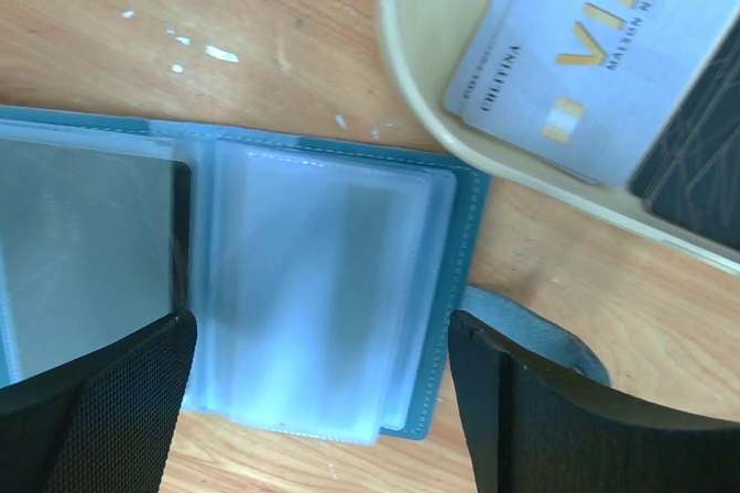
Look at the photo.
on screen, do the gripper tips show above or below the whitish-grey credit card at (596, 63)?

below

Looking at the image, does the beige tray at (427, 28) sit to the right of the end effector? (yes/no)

yes

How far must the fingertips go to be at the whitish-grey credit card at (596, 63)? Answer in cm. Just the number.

10.8

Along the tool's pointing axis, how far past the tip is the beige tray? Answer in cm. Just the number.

5.2

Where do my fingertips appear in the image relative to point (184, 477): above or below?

above

